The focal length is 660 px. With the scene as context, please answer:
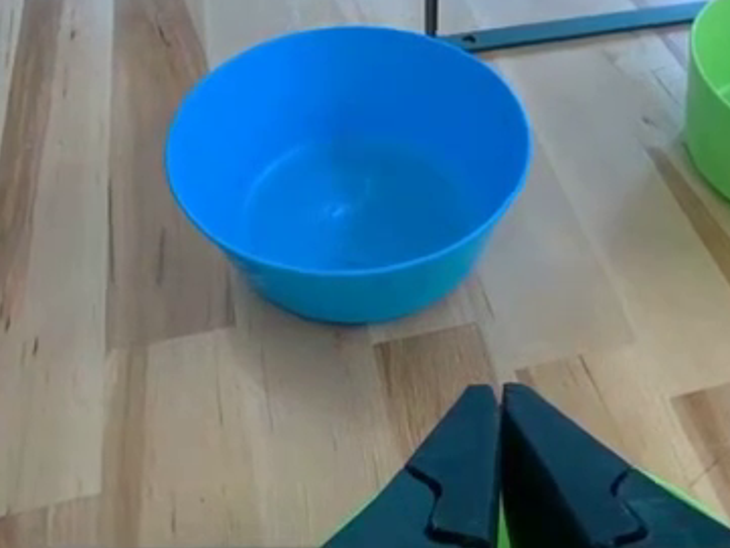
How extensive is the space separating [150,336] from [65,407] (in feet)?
0.11

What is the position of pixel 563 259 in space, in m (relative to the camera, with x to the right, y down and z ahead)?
(0.076, -0.005, 0.245)

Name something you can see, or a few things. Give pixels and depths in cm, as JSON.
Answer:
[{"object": "blue bowl", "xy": [348, 164], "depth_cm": 27.5}]

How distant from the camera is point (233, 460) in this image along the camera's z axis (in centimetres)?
20.6

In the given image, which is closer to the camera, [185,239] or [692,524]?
[692,524]

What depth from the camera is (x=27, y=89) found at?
0.32 meters

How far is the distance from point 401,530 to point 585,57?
31.1 centimetres

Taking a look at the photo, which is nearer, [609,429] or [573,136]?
[609,429]

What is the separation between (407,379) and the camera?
219mm

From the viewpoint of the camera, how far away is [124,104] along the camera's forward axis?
31.2 cm

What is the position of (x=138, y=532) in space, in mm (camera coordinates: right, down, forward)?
(-65, 75, 195)

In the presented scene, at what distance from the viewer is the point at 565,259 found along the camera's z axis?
24.4 centimetres

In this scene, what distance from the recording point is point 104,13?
0.36 metres

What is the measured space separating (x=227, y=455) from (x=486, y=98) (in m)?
0.15

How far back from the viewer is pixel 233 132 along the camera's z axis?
25.5 cm

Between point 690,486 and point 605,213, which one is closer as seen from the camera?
point 690,486

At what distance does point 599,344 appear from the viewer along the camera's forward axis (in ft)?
0.73

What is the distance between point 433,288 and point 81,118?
188 mm
